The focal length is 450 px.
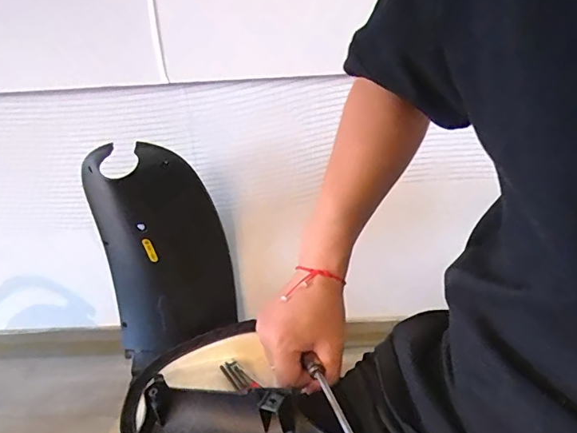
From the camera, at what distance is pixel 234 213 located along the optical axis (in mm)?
1051

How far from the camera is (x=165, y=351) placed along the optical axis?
1095 mm

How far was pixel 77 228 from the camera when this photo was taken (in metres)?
1.123

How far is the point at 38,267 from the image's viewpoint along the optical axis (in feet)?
3.717

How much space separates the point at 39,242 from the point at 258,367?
60.8 cm

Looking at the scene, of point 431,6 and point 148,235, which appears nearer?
point 431,6

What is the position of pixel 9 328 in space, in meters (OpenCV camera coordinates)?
(-0.728, 0.293, 1.170)

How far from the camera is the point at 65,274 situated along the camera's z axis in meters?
1.178

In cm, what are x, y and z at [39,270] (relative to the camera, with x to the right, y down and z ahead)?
(-63.0, 13.7, 113.9)

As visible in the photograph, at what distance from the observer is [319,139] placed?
41.40 inches

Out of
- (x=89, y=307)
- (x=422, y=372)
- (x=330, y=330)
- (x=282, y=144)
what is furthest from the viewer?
(x=89, y=307)

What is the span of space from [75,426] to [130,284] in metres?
0.324

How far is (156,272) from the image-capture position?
3.317ft

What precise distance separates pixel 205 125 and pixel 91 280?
0.555 metres

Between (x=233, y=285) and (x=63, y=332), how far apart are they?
47.4 centimetres

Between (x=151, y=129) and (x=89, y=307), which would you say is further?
(x=89, y=307)

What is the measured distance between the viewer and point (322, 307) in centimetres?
40.7

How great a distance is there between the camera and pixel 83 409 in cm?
105.3

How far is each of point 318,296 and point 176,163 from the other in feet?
1.837

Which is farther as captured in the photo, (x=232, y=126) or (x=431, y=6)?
(x=232, y=126)

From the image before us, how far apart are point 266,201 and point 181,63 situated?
0.375 m

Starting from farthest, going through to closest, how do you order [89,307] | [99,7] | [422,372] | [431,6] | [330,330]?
1. [89,307]
2. [99,7]
3. [330,330]
4. [422,372]
5. [431,6]

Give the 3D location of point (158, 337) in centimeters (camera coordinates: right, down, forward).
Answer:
(-31.9, 29.7, 109.9)
